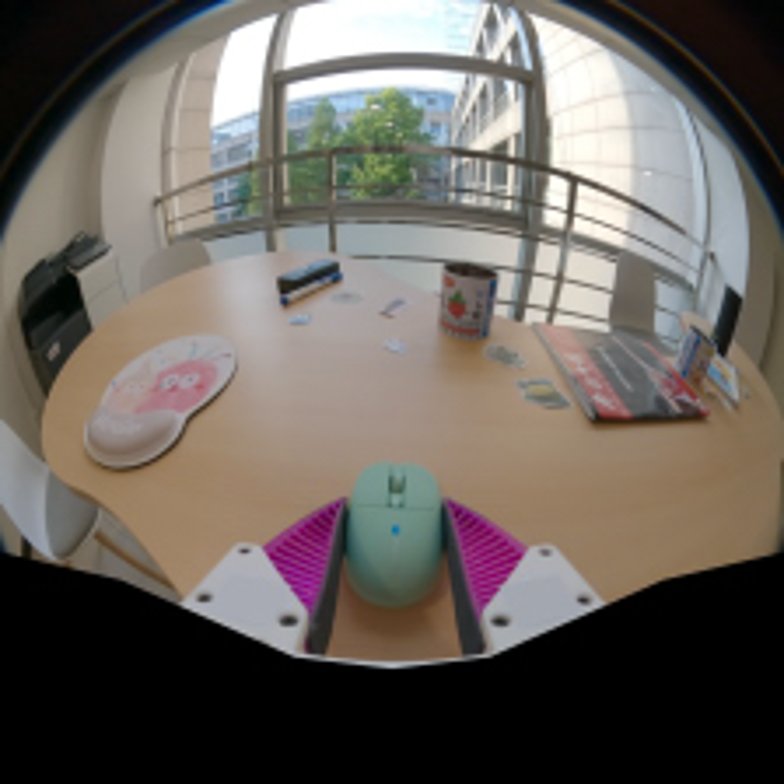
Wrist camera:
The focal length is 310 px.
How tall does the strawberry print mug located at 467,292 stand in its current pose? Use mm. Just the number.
83

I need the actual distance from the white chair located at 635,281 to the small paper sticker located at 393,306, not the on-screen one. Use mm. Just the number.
1360

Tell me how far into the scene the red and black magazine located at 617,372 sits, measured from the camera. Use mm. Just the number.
327

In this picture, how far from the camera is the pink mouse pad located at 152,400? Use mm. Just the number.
273

